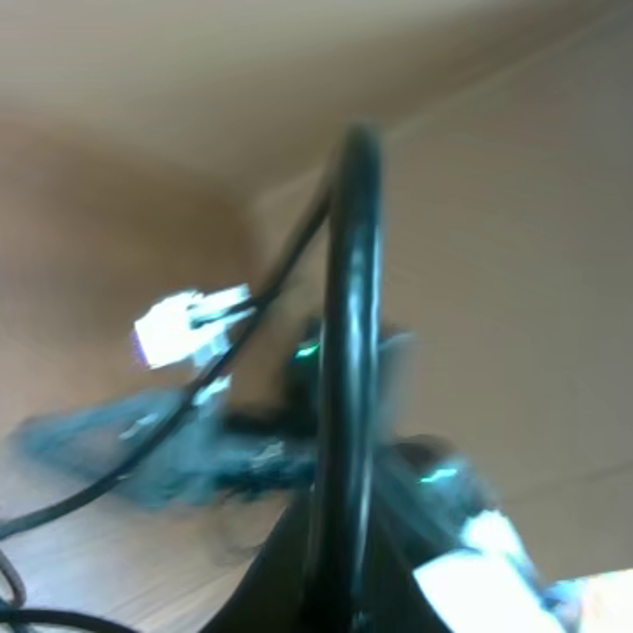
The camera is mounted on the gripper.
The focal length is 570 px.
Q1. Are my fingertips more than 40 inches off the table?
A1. no

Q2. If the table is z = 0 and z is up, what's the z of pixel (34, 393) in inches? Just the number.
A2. 0

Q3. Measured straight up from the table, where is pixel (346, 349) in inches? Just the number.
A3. 20

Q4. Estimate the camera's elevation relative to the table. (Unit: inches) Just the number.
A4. 21

